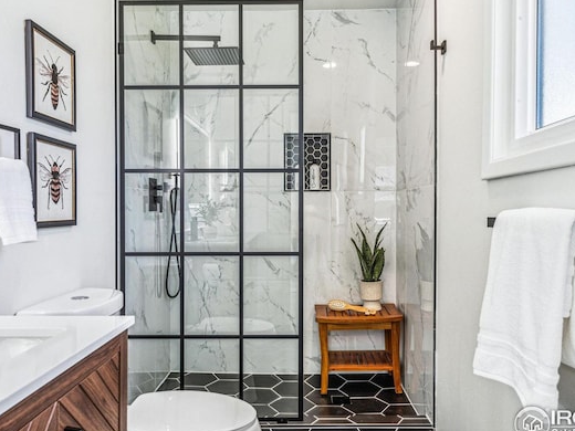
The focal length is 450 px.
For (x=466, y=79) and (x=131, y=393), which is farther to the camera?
(x=131, y=393)

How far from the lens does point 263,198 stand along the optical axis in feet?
6.53

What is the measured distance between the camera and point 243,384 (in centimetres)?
200

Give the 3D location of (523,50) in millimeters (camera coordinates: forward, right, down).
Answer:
(1224, 637, -446)

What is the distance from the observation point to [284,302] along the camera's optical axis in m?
2.01

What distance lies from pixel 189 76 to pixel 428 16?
1.09m

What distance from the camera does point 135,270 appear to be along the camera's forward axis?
6.66 feet

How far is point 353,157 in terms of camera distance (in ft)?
9.00

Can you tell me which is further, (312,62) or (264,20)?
(312,62)

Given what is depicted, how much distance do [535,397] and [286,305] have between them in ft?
4.15

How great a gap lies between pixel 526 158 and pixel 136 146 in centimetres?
157

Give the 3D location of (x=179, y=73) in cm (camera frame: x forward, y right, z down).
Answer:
(198, -46, -61)

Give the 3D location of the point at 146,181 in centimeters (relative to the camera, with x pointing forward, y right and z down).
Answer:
(201, -62, -15)

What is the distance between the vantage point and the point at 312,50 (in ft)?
9.01

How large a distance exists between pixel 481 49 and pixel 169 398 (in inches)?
62.2

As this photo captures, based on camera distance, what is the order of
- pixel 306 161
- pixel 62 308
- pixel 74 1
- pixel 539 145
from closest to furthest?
pixel 539 145
pixel 62 308
pixel 74 1
pixel 306 161

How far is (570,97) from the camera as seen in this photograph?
3.54 feet

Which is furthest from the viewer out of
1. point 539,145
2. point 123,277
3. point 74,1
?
point 123,277

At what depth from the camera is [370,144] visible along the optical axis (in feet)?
8.98

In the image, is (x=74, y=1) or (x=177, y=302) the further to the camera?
(x=177, y=302)

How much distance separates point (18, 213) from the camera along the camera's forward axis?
45.1 inches

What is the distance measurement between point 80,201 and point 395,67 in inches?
75.9

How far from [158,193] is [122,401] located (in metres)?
1.11
